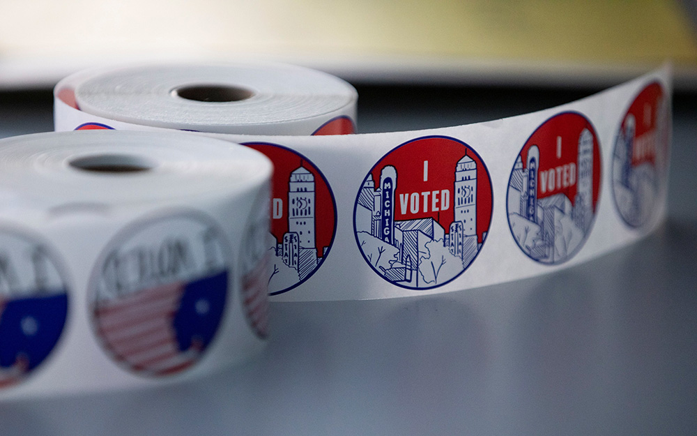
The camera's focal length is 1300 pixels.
From the camera's point of view, is the sticker roll near [414, 178] or the round sticker near [161, 292] farther away?
Answer: the sticker roll
How far away does the hole in sticker roll near [113, 163] sit from the point where this was shot? Answer in inches. Round it.
Answer: 16 in
Estimate the camera's range to the point at [349, 231]. Answer in inches. Round it.
Answer: 17 in
Distance, the sticker roll near [414, 178] to the hole in sticker roll near [113, 163]? Answer in inches. Round it.
Answer: 4 in
which one is more distant the point at [284, 193] or the point at [83, 360]
Answer: the point at [284, 193]
